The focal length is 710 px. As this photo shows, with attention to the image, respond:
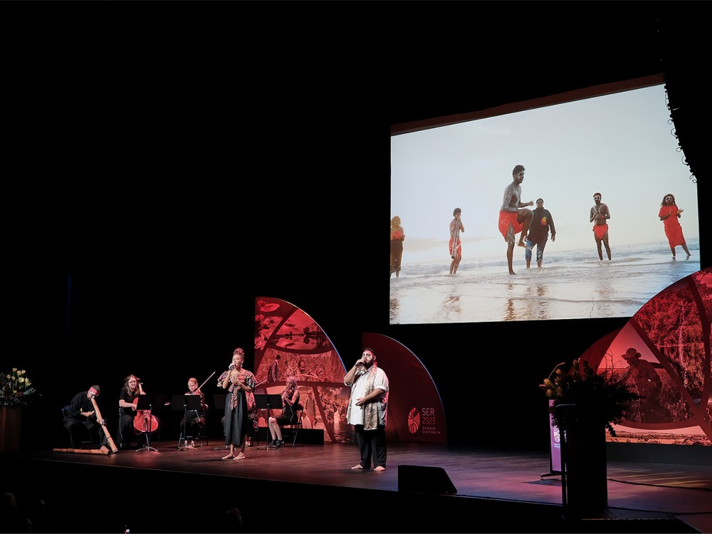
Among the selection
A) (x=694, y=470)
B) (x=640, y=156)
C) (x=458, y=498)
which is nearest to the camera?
(x=458, y=498)

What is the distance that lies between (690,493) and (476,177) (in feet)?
20.2

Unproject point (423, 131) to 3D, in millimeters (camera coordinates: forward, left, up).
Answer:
(12133, -1164, 2322)

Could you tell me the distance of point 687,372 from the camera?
29.2 ft

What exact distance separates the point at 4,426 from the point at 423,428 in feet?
20.8

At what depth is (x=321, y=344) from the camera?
1212 centimetres

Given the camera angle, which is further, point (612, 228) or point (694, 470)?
point (612, 228)

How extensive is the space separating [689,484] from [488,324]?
4873mm

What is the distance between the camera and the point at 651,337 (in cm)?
911

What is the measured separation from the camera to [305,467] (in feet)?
27.7

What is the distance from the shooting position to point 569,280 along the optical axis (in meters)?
10.3

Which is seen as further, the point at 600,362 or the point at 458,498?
the point at 600,362

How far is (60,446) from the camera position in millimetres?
11359

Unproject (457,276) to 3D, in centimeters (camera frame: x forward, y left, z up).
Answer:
(1141, -163, -15)

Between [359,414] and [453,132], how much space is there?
18.3ft

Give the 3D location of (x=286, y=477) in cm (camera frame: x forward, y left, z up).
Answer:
(741, 73, -220)

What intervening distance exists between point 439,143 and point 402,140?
2.54 ft

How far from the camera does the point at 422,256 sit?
11.8m

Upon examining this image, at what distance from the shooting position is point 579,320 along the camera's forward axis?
10742 millimetres

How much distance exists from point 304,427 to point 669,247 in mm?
6555

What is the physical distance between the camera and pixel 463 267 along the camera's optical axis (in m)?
11.4

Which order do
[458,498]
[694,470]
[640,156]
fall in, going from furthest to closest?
1. [640,156]
2. [694,470]
3. [458,498]

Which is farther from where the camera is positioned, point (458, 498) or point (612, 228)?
point (612, 228)
